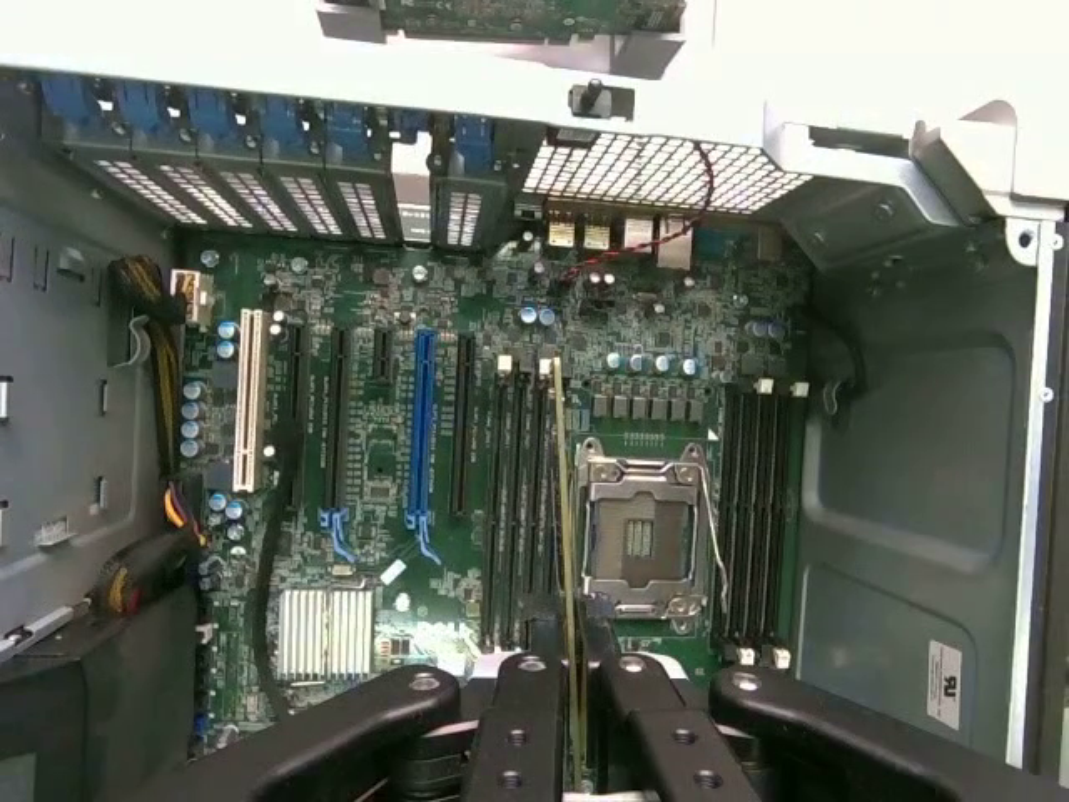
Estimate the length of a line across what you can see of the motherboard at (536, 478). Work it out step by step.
True size ~ 31.0 cm
Endpoints: (204, 491), (798, 468)
Size in the image = sqrt((798 - 204)**2 + (491 - 468)**2) = 594 px
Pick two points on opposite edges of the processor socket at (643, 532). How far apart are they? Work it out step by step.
True size ~ 8.4 cm
Endpoints: (643, 458), (643, 617)
Size in the image = 617 - 458 = 159 px
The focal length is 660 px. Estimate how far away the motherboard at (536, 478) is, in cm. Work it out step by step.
Depth = focal length * true size / size in the image = 660 * 31.0 / 594 = 34.4 cm
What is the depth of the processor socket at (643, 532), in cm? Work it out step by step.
Depth = focal length * true size / size in the image = 660 * 8.4 / 159 = 34.9 cm
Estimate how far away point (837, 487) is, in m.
0.340
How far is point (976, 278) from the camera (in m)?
0.243
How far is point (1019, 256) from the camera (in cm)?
21.4
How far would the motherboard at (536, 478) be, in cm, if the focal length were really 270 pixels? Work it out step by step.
Depth = focal length * true size / size in the image = 270 * 31.0 / 594 = 14.1 cm
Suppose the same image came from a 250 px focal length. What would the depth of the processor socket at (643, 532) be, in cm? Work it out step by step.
Depth = focal length * true size / size in the image = 250 * 8.4 / 159 = 13.2 cm
